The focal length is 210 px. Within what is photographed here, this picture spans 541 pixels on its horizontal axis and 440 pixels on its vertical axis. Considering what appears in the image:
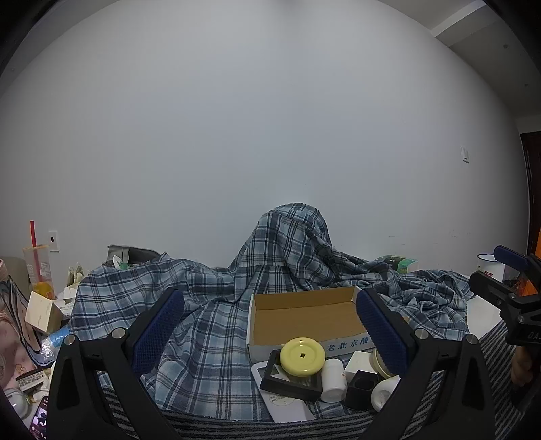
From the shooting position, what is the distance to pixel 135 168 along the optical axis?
0.56 meters

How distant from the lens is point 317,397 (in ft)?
0.56

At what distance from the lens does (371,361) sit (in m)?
0.21

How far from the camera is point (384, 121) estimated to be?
0.65m

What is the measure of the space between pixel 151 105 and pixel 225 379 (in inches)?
30.77

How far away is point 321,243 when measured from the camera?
502 millimetres

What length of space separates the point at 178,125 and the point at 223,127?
0.15m

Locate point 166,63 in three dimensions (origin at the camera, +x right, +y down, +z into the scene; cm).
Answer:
(-38.7, -61.4, 51.6)

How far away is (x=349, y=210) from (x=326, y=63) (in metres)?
0.58

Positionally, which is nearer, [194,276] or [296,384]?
[296,384]

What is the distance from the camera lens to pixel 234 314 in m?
0.40

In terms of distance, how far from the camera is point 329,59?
1.950 ft

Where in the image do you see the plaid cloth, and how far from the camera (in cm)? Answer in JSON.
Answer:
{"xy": [210, 325], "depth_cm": 34.3}

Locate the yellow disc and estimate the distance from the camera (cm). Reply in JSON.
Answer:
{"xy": [303, 352], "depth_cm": 23.2}

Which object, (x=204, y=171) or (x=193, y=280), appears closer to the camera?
(x=193, y=280)

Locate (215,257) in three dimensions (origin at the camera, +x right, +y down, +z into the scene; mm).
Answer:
(-168, 90, 623)

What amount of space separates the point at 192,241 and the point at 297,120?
1.681ft

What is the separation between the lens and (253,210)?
62.5 cm

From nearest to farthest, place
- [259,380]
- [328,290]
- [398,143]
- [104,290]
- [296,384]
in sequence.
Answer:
1. [296,384]
2. [259,380]
3. [104,290]
4. [328,290]
5. [398,143]
